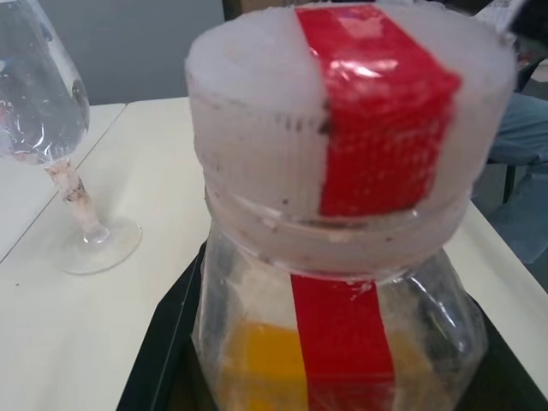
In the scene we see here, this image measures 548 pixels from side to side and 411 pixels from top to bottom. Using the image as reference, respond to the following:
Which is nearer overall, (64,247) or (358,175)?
(358,175)

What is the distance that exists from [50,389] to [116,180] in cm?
23.6

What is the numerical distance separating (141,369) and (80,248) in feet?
0.910

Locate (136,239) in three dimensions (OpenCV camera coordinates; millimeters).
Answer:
(-120, 29, 300)

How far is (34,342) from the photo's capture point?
229 mm

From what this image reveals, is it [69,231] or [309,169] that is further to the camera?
[69,231]

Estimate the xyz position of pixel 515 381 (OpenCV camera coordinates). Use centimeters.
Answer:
(4.4, 3.2, 6.0)

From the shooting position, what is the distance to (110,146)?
456 millimetres

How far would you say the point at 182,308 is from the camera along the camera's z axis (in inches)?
2.64

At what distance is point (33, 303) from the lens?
0.834ft

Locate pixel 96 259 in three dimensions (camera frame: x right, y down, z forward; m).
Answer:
(-0.148, 0.045, 0.283)

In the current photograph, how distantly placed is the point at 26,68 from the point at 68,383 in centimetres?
19.0

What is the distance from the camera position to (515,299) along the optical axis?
0.753 feet

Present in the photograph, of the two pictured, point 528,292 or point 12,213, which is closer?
point 528,292

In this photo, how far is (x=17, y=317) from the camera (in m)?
0.246

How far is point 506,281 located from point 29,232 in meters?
0.413

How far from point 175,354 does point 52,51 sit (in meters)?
0.219

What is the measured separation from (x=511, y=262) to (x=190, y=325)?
0.276 metres

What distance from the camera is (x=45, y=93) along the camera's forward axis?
208 mm

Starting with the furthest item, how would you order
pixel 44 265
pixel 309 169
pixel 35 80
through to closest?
pixel 44 265 → pixel 35 80 → pixel 309 169

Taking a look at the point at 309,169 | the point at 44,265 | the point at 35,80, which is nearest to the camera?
the point at 309,169

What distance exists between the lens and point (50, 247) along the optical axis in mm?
303

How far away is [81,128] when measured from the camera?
23.2 centimetres
